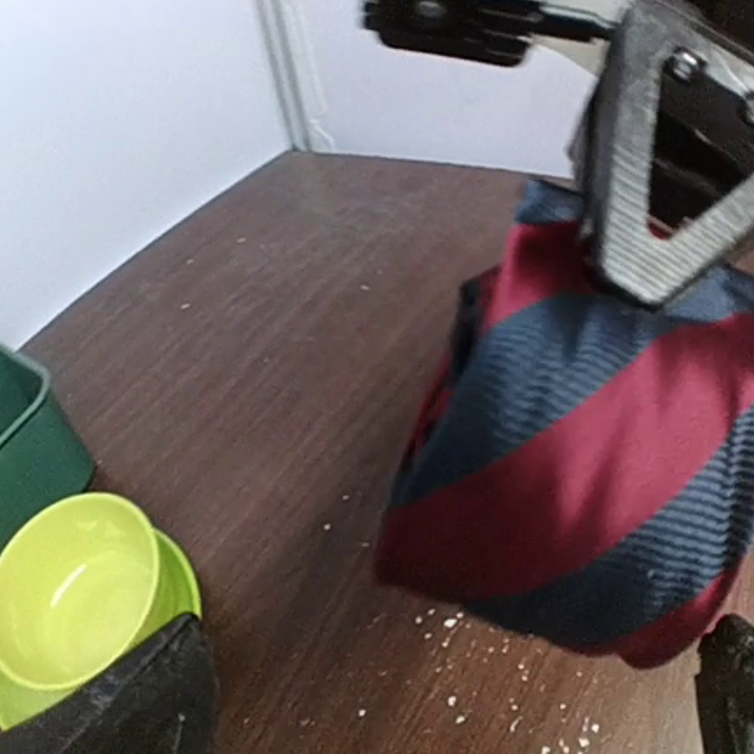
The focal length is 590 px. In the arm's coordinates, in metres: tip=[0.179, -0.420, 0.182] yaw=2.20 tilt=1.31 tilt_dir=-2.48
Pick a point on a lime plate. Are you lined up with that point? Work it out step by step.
Lime plate: pixel (11, 702)
Going straight down, the gripper lands: below the image
Error right in the image ≈ -0.258 m
Error up in the image ≈ 0.009 m
Image right, in the arm's axes = (cos(yaw), sin(yaw)) = (cos(2.20), sin(2.20)) = (-0.589, 0.808)
Image up, in the arm's axes = (-sin(yaw), cos(yaw)) = (-0.808, -0.589)
Move = error right × image right + error up × image up = -0.258 × (-0.589, 0.808) + 0.009 × (-0.808, -0.589) = (0.145, -0.214) m
Target = tip + move = (0.179, -0.420) + (0.145, -0.214) = (0.324, -0.634) m
Distance to move = √(0.145² + (-0.214)²) = 0.258 m
Lined up (within 0.02 m)? 0.258 ≥ 0.02, so no
